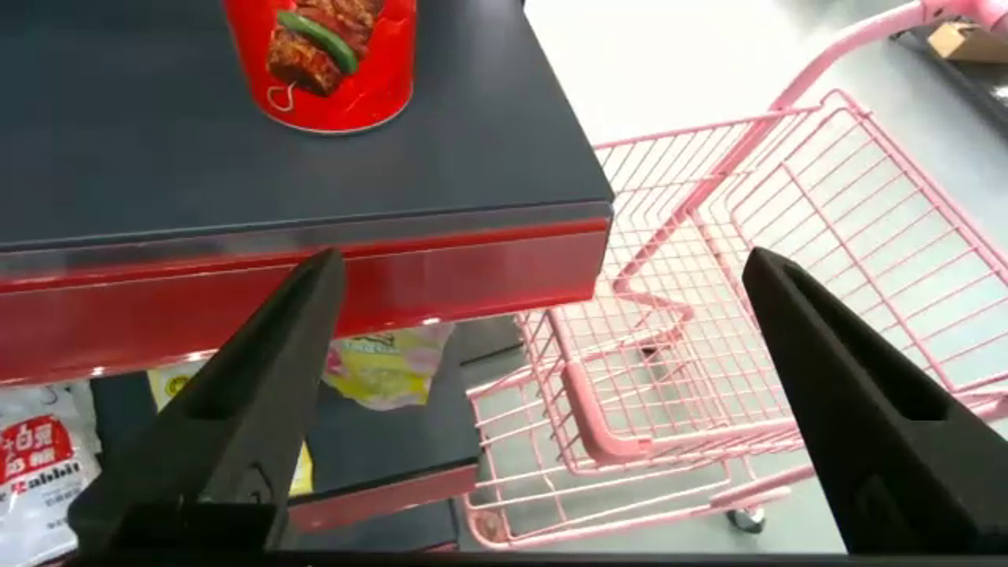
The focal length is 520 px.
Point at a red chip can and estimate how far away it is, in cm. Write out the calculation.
Pixel: (323, 48)
Endpoints: (243, 66), (413, 66)
Apparent size = 413 - 243 = 170 px
Actual size: about 6.4 cm
Distance = focal length * actual size / apparent size = 520 * 6.4 / 170 = 19.6 cm
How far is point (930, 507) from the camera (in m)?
0.066
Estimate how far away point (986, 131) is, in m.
2.062
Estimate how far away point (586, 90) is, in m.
1.715
